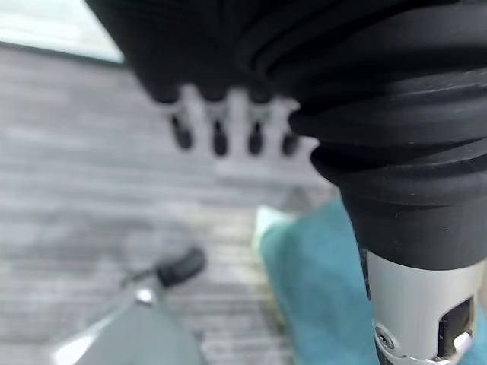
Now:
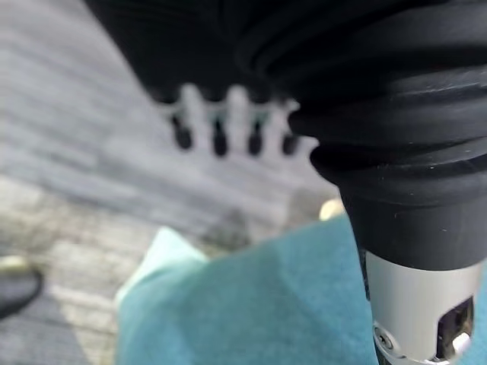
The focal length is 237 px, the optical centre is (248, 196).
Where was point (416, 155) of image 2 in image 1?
on the gripper
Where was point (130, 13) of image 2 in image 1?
on the gripper
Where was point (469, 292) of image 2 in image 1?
on the gripper
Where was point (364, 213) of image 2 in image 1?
on the gripper
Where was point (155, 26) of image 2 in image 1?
on the gripper
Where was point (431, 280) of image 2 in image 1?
on the gripper
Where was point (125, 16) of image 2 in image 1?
on the gripper
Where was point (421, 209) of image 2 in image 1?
on the gripper
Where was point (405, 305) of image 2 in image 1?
on the gripper
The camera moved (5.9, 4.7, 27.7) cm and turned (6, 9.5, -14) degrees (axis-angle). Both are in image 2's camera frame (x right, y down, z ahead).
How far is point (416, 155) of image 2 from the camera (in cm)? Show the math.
Same point in image 1: it moves with the camera, so can't triangulate
Depth ≈ 6.2 cm
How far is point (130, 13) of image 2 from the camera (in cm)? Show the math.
Same point in image 1: it moves with the camera, so can't triangulate
Depth ≈ 8.5 cm
